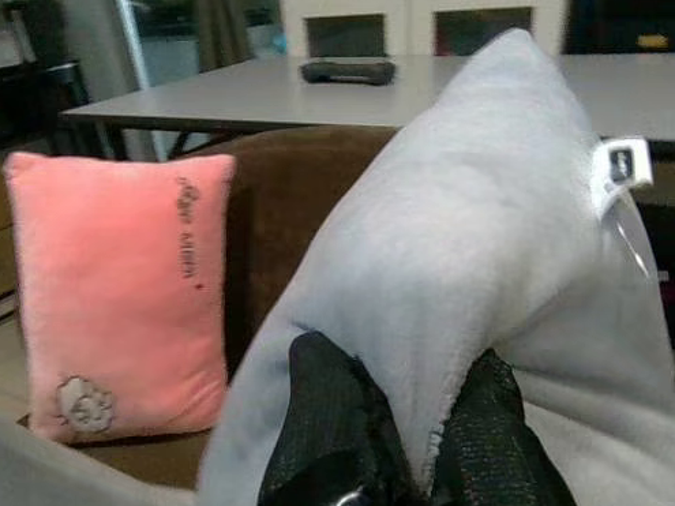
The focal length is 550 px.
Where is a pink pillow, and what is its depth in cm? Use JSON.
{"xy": [120, 240], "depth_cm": 66.4}
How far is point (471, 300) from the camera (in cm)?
7.1
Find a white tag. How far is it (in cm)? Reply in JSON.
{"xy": [622, 161], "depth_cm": 14.1}
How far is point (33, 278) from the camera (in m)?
0.69
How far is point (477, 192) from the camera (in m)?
0.10
